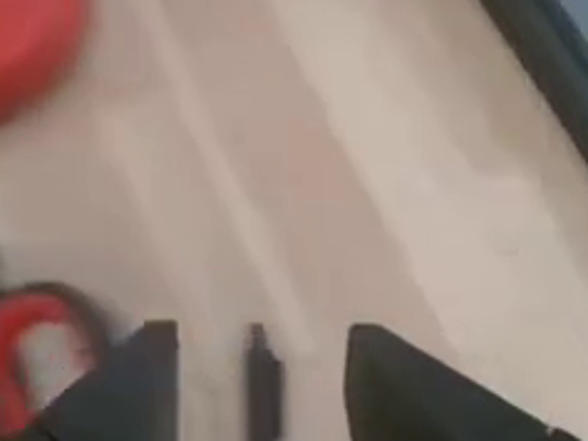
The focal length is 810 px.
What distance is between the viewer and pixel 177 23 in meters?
0.356

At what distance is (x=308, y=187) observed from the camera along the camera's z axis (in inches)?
13.31

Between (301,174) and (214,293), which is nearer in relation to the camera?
(214,293)

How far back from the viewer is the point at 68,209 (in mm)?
309

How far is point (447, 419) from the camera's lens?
7.6 centimetres

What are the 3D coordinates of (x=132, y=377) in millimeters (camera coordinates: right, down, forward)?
(-17, 16, 82)

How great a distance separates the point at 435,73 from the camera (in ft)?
1.234

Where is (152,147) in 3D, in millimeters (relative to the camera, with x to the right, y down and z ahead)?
(-59, -30, 328)

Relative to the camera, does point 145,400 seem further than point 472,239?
No

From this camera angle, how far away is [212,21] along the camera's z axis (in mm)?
361

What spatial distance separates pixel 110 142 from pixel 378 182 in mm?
113

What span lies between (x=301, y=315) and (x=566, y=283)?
113 millimetres

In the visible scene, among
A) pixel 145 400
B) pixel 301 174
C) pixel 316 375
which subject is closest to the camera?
pixel 145 400

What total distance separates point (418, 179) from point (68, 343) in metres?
0.161

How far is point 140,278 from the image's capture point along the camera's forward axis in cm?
30.5

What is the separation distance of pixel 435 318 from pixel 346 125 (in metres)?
0.090

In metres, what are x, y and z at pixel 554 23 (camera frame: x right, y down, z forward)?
(0.114, -0.088, 0.379)

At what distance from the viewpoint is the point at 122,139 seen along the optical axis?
32.7 centimetres

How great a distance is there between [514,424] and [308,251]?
25.1cm

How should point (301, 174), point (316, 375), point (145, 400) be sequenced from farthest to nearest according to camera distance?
point (301, 174) > point (316, 375) > point (145, 400)

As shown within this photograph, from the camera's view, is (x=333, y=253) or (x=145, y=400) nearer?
(x=145, y=400)

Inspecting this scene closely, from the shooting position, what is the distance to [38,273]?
0.295 metres

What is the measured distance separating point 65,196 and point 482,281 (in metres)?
0.171
